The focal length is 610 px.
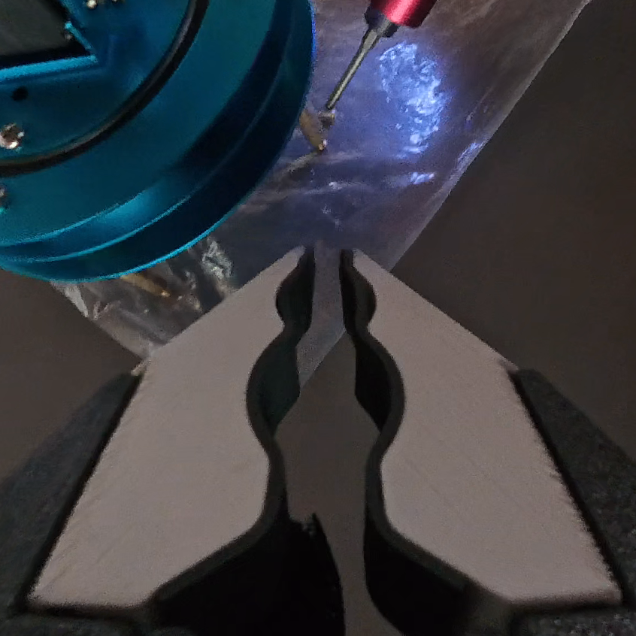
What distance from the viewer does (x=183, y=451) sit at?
8.2 centimetres

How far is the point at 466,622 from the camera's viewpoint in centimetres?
6.8

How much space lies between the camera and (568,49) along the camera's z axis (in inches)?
7.31

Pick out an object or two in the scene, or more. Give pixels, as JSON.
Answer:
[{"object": "brass standoff", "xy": [313, 131]}]

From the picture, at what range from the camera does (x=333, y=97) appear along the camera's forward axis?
18.8 centimetres

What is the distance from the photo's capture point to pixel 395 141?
19.4 cm

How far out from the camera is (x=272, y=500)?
0.075 metres

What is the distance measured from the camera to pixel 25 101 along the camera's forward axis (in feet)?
0.452

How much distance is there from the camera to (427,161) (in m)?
0.190
